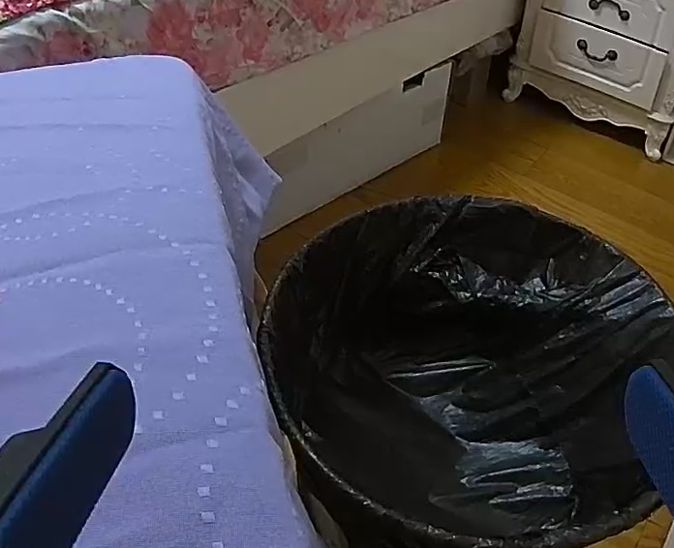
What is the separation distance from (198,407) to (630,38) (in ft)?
5.37

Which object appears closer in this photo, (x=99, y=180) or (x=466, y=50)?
(x=99, y=180)

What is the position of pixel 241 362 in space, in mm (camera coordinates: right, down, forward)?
(-37, 35, 228)

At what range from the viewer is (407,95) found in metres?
1.34

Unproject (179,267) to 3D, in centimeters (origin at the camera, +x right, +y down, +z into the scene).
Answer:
(-7.0, -0.2, 26.1)

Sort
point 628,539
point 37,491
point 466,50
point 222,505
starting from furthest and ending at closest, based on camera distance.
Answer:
point 466,50 → point 628,539 → point 222,505 → point 37,491

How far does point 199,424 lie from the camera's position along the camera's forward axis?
203mm

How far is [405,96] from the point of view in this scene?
1.33 metres

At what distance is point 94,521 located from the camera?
17.3 centimetres

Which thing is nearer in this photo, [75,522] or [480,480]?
[75,522]

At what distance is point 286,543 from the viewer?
17.6 cm

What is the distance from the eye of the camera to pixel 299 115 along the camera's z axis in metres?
1.07

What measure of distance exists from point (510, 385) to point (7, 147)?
37.9 cm

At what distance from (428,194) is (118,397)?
133.3 cm

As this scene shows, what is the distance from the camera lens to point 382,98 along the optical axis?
4.148 feet

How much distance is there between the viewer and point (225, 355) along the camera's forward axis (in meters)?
0.23

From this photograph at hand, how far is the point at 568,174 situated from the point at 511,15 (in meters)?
0.52

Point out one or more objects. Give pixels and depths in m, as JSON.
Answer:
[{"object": "glossy wood floor", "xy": [536, 168], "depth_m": 1.502}, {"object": "bin liner", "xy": [478, 352], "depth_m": 0.435}]
